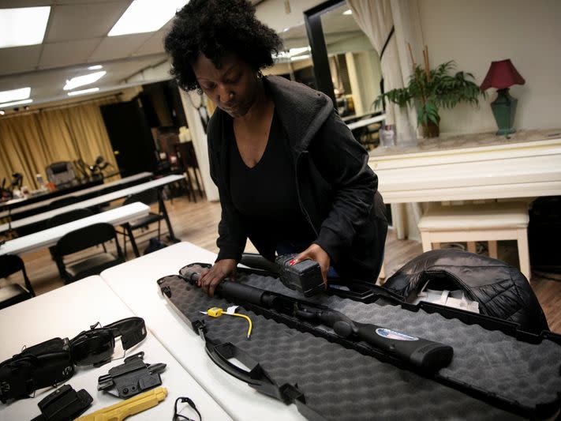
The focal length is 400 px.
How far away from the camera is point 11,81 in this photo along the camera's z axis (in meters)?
5.77

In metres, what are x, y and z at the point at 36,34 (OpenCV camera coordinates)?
(-2.52, -1.82, 4.16)

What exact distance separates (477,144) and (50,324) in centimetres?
268

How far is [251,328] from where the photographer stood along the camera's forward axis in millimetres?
1110

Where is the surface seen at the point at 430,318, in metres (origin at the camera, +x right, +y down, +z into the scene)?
(0.35, 0.25, 0.92)

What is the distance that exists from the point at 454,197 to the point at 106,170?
11149mm

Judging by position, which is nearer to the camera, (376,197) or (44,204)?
(376,197)

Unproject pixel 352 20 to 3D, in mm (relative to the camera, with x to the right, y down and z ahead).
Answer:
(832, -2199, 4560)

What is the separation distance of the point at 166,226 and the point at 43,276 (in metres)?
1.85

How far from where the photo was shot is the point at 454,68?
123 inches

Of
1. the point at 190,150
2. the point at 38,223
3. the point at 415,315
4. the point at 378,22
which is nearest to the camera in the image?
the point at 415,315

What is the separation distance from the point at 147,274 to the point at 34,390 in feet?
2.45

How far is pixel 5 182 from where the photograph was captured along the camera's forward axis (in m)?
9.87

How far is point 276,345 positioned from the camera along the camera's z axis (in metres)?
1.02

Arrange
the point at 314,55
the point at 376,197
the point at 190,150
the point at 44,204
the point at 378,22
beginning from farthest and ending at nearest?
the point at 190,150
the point at 44,204
the point at 314,55
the point at 378,22
the point at 376,197

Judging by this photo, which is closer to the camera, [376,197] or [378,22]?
[376,197]

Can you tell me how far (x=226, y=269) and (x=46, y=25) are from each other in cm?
385

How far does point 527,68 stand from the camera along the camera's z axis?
2.78 metres

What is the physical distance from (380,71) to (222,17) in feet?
10.4

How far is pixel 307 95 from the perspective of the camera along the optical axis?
1.20 m

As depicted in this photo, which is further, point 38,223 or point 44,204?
point 44,204

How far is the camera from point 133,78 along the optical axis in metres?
9.47

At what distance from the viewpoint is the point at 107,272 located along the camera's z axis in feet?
6.60
